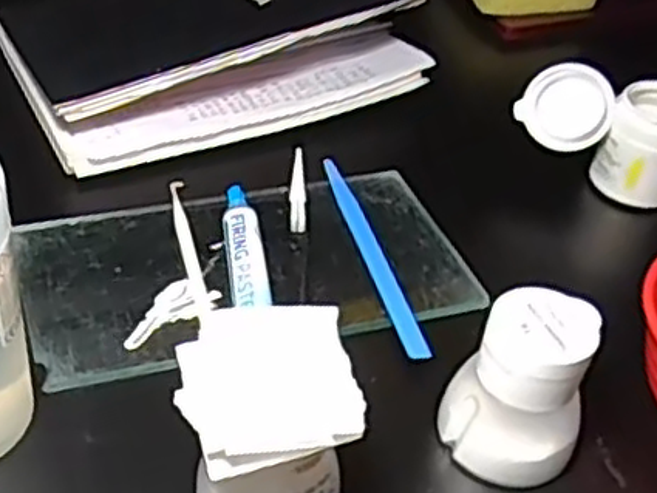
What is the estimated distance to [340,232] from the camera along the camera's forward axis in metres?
0.454

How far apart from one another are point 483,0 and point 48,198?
327 mm

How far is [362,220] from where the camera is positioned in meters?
0.458

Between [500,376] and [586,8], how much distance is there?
0.370 m

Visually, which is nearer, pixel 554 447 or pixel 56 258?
pixel 554 447

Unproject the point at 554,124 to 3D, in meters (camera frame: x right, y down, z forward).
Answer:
(0.112, -0.061, 0.492)

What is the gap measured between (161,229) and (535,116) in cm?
19.8

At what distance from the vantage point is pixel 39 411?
0.357 meters

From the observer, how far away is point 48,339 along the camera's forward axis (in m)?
0.380

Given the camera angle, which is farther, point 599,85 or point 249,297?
point 599,85

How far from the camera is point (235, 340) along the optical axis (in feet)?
1.011

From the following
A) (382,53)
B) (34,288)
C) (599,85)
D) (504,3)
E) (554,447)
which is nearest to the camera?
(554,447)

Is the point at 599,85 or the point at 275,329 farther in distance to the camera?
the point at 599,85

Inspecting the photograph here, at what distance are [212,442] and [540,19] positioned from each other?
0.439 meters

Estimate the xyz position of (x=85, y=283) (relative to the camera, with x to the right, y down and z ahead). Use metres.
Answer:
(-0.108, 0.017, 0.410)

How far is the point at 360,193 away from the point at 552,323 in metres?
0.164

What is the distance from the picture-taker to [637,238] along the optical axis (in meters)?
0.509

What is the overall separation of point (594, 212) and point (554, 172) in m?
0.030

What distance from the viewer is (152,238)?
17.15 inches

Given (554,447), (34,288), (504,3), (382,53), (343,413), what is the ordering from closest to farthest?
(343,413) < (554,447) < (34,288) < (382,53) < (504,3)

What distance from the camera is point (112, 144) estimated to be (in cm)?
47.3

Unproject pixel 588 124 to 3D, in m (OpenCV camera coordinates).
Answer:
(0.128, -0.061, 0.490)

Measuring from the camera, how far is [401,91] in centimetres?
54.2
